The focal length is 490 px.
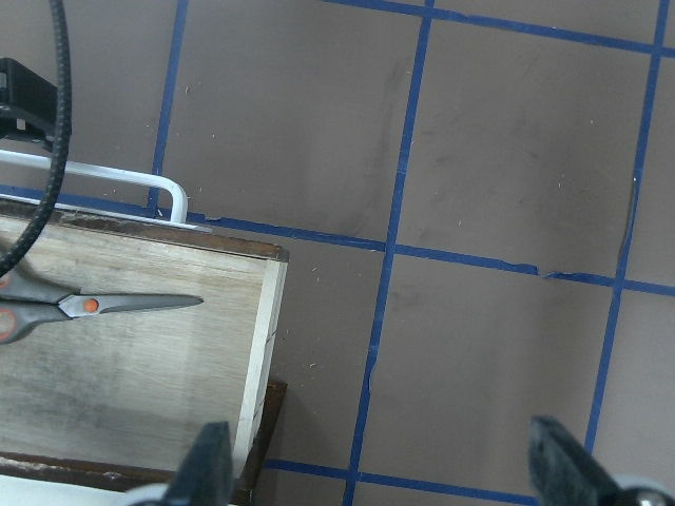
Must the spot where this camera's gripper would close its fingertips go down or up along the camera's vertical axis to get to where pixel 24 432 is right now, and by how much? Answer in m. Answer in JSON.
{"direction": "down", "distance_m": 0.078}

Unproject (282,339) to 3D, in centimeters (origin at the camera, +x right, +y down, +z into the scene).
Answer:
(-5.8, 8.8, 50.3)

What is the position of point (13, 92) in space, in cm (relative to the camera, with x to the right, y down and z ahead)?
(-18.1, -9.0, 27.1)

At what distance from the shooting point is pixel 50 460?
0.296 meters

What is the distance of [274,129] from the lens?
1.618 feet

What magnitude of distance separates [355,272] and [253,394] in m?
0.202

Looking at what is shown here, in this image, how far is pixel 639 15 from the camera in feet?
1.613

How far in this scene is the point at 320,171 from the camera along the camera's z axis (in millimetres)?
495

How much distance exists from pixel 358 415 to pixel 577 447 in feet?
1.323

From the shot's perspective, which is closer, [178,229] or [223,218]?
[178,229]

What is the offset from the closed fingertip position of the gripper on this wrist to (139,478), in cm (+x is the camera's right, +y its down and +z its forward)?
(-13.1, 7.6, 13.1)

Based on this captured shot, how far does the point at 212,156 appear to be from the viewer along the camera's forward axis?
1.621 feet

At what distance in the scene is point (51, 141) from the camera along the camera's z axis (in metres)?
0.318

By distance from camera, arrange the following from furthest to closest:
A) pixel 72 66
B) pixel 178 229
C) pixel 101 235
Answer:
pixel 72 66 > pixel 101 235 > pixel 178 229

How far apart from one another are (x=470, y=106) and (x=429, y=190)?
0.093 metres

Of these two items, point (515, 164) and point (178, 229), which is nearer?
point (178, 229)

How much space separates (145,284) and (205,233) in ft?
0.299

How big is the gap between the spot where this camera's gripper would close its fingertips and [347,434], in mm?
370

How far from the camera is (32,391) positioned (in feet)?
1.220

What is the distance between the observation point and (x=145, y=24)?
1.598ft

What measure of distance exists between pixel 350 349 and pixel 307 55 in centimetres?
30.1

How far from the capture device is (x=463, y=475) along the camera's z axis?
510mm

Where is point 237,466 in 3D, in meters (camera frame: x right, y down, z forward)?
(-0.067, 0.140, 0.323)

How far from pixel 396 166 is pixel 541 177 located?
0.149 m

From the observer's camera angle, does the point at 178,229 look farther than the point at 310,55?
No

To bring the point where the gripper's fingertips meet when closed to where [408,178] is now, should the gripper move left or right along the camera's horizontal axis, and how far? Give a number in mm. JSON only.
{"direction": "right", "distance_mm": 59}

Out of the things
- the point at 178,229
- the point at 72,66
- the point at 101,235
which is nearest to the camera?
the point at 178,229
